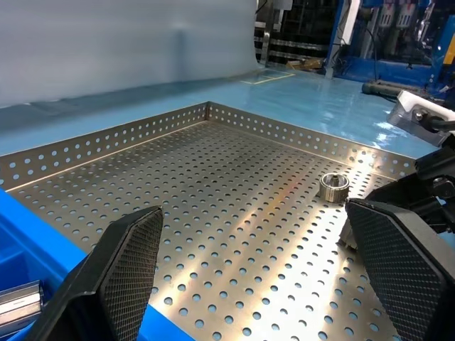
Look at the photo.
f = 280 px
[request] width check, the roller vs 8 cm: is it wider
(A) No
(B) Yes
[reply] (A)
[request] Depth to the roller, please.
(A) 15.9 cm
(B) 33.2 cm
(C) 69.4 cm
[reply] (B)
